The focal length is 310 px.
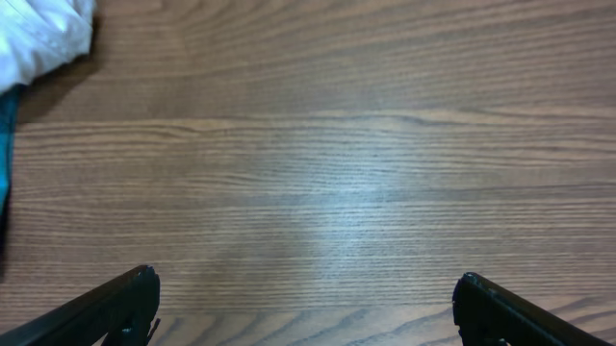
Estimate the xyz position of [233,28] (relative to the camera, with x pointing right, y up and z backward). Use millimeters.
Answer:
(-71, 136, -291)

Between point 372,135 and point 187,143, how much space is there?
0.159 m

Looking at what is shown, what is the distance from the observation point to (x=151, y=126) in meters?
0.267

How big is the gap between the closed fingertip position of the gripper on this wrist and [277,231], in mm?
158

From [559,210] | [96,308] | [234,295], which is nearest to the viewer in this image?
[96,308]

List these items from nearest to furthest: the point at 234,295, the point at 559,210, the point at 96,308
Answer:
the point at 96,308 < the point at 234,295 < the point at 559,210

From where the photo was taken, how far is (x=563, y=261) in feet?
0.823

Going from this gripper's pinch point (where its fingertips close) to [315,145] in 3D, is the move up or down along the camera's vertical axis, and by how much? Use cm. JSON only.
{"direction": "up", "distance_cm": 5.8}

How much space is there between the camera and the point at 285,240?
0.817 ft

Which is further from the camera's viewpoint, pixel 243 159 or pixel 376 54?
pixel 376 54

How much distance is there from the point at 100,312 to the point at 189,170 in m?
0.200

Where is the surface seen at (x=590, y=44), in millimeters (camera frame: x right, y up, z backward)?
(270, 124, -297)

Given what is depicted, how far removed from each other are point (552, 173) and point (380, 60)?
0.590 feet

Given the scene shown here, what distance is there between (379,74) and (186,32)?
0.183 m

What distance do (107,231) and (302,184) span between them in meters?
0.160

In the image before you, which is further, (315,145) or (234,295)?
(315,145)

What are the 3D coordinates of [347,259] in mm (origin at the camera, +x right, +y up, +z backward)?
(31, -67, -247)

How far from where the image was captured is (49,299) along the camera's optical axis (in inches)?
9.23

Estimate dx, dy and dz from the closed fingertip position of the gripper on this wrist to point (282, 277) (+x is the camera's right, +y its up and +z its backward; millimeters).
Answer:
(-20, -47, -148)

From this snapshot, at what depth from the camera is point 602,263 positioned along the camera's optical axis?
25.1cm

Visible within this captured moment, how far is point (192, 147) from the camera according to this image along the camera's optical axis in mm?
264

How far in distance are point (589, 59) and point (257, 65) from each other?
1.026 feet

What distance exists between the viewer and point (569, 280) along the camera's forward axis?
0.248 m

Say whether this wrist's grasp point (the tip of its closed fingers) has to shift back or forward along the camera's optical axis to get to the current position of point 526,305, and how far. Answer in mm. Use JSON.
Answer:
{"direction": "back", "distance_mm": 25}

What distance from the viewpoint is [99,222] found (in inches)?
9.75

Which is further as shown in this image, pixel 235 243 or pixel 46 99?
pixel 46 99

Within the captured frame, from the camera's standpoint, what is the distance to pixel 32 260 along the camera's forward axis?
240 millimetres
